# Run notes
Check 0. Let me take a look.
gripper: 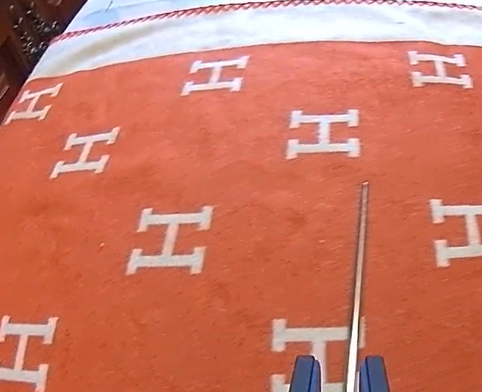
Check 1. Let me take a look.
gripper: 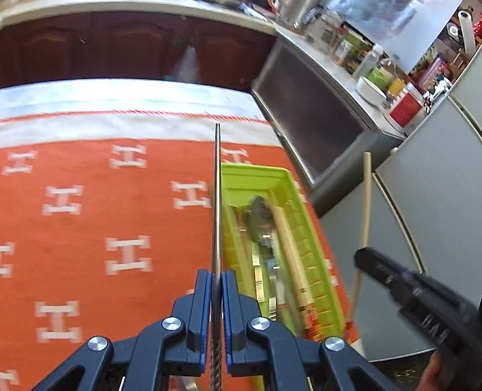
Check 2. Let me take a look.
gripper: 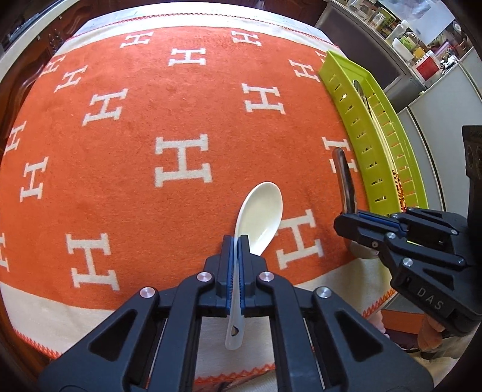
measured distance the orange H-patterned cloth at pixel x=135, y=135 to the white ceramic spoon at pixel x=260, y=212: 127 mm
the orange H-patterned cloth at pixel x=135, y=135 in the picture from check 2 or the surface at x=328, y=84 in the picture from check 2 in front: The orange H-patterned cloth at pixel x=135, y=135 in the picture from check 2
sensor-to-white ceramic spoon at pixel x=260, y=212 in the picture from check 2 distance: 141 mm
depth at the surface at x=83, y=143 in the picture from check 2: 129 mm
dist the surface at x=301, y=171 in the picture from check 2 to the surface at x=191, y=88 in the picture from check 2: 143 mm
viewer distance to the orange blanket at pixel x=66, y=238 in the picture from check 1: 224 mm
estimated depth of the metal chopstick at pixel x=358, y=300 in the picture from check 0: 217 mm
